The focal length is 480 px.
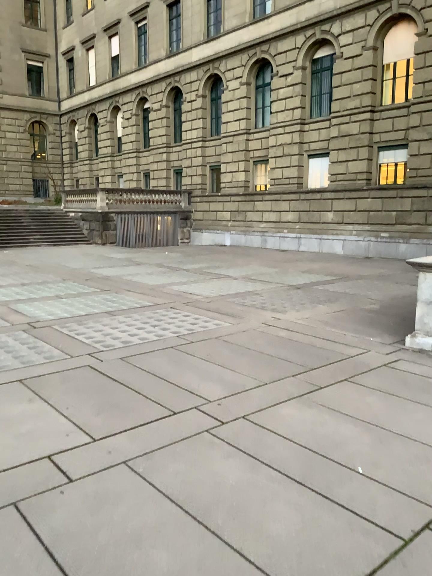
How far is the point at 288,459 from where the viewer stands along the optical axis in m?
3.36

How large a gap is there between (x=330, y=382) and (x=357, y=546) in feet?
7.88

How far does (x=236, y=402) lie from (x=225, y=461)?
1025mm

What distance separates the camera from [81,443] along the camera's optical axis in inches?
140

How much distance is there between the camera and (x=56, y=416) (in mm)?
3990

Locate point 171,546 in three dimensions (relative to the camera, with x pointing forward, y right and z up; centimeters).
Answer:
(245, -23, -136)

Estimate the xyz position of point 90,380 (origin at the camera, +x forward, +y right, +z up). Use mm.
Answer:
(4805, -1259, -992)

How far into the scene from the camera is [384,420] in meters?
3.95

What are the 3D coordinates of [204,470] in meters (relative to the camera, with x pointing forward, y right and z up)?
(3.20, -0.07, -1.26)

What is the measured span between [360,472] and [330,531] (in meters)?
0.68

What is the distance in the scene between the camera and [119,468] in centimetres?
321

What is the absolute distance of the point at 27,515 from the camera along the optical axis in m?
2.68

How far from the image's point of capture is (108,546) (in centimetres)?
245

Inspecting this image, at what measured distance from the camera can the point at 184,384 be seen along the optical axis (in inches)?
187

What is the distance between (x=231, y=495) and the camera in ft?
9.59
